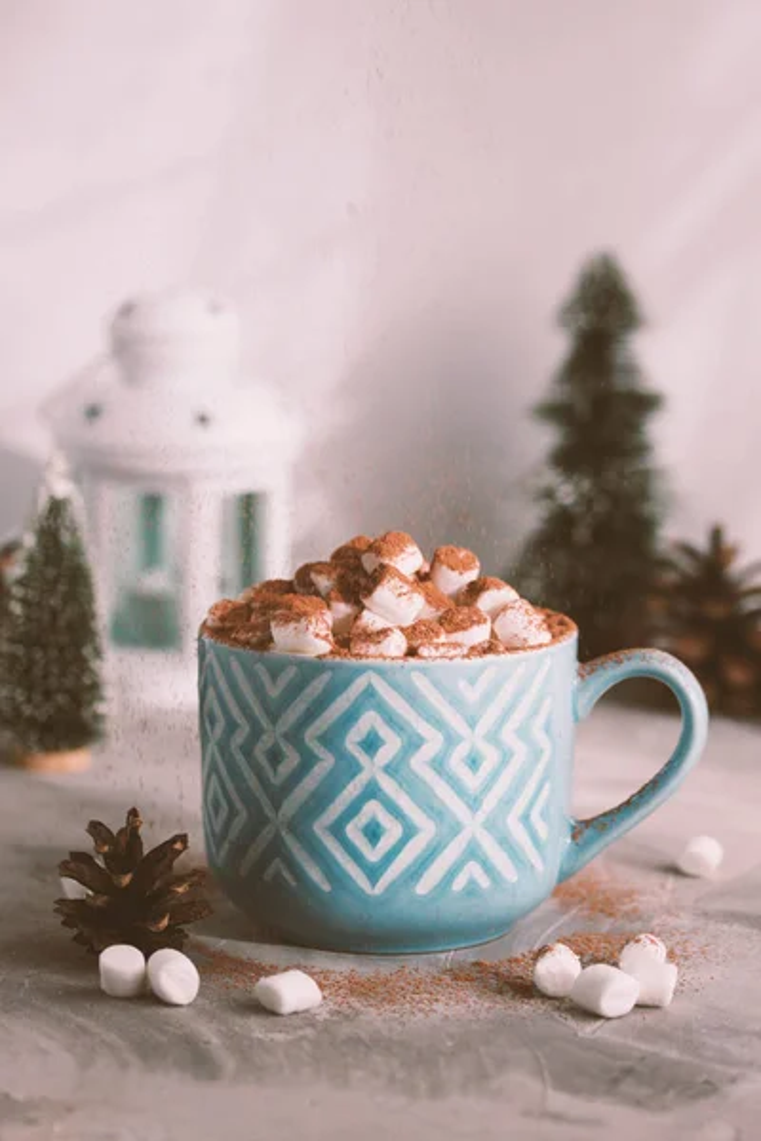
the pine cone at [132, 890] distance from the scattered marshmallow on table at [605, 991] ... 137 mm.
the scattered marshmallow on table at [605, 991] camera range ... 648 mm.
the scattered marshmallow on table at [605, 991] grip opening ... 14 mm.
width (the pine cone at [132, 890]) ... 43 mm.
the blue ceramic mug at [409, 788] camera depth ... 660 mm.
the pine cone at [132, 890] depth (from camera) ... 690 mm.
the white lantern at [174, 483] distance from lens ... 993 mm.
